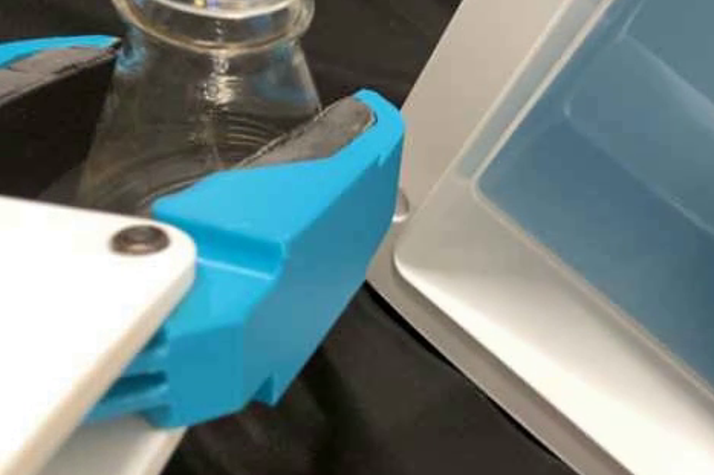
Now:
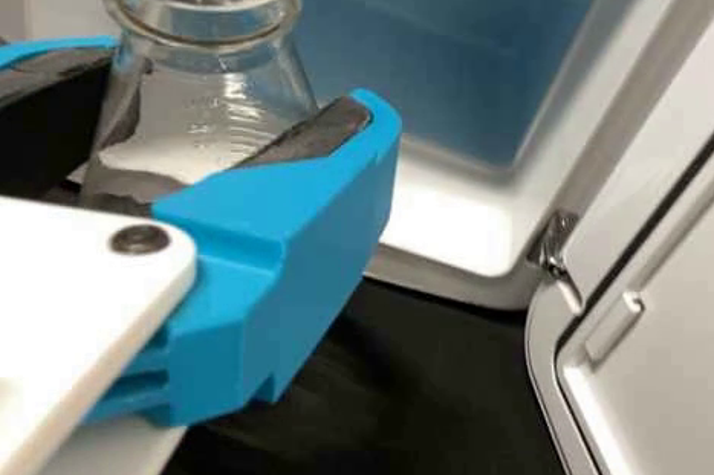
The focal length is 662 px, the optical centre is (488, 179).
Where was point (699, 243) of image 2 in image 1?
out of view
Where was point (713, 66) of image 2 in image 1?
out of view
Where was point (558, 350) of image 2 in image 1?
out of view
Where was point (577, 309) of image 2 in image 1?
out of view
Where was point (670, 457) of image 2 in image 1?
out of view
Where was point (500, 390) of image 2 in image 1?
out of view
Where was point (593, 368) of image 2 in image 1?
out of view
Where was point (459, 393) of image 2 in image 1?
out of view
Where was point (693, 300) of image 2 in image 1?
out of view
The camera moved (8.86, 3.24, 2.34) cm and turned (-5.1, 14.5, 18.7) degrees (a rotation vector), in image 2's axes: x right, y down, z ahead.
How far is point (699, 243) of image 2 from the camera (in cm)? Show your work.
Match in image 1: out of view, so can't triangulate
Estimated depth ≈ 23.8 cm
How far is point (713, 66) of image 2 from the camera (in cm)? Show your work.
Match in image 1: out of view, so can't triangulate
Estimated depth ≈ 23.0 cm
